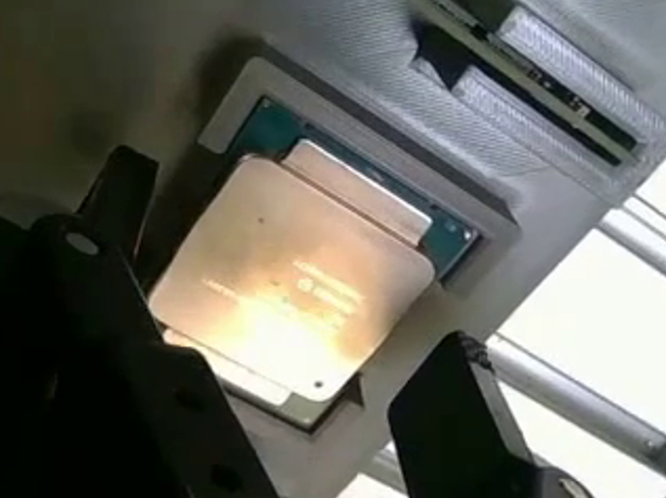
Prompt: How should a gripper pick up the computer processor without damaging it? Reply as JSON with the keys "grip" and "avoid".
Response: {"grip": "hold it gently by its opposite outer edges", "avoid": "touching the contacts on its underside or squeezing hard"}

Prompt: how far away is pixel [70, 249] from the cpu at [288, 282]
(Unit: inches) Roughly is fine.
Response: 2 inches

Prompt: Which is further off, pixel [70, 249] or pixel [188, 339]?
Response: pixel [188, 339]

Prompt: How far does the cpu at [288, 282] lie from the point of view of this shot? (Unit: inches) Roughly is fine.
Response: 6 inches

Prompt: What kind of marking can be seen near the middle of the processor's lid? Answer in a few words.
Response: Faint lines of text

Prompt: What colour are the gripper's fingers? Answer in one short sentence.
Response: The gripper's fingers are black.

